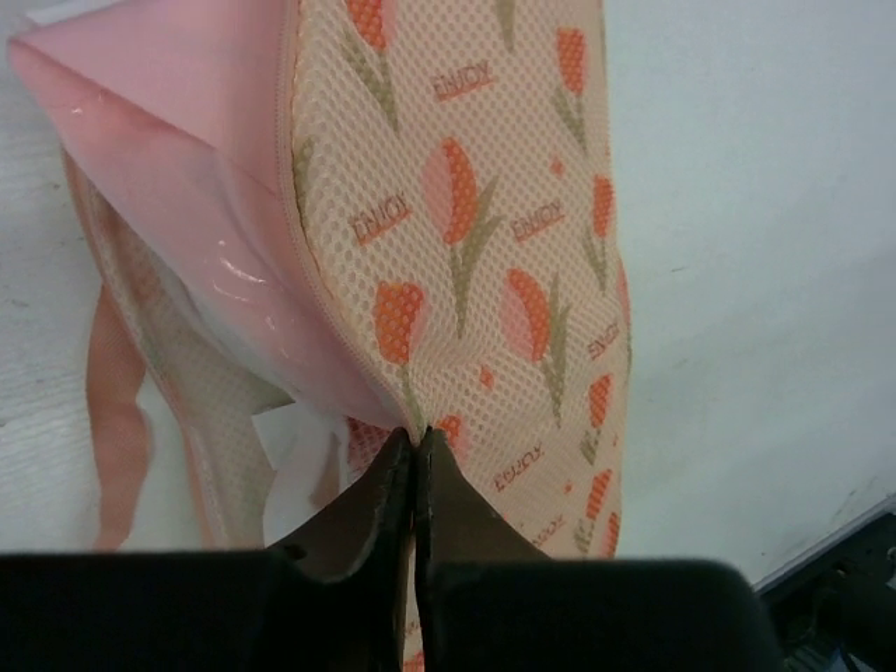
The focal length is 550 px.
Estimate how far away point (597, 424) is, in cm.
21.1
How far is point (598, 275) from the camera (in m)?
0.199
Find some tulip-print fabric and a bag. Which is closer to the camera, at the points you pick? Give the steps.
Tulip-print fabric: at (455, 195), depth ≈ 15.8 cm
Bag: at (346, 203), depth ≈ 13.5 cm
Comparison: 13.5 < 15.8
Answer: bag
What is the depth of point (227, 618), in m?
0.031
